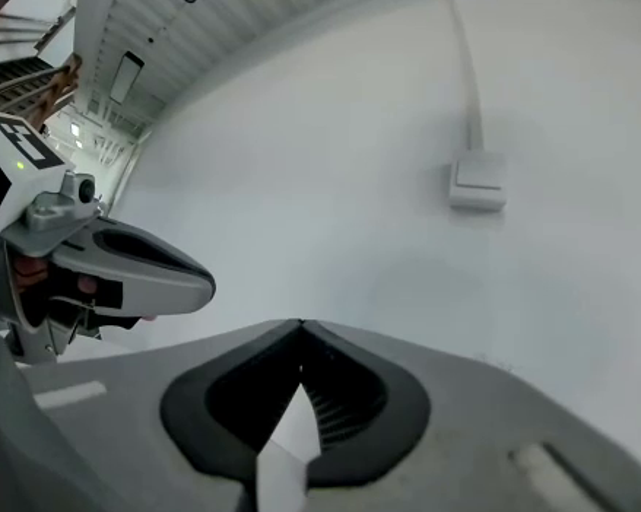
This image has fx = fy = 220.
(1) Say which is nearer to the lens: the wall socket near (476, 184) or point (412, 247).
Solution: I'd say the wall socket near (476, 184).
(2) Point (462, 124): more than 28 inches from the lens or not? Return a boolean.
Solution: False
(3) Q: distance between point (501, 307) and the wall socket near (476, 184), in inches?
Solution: The distance is about 7.0 inches.
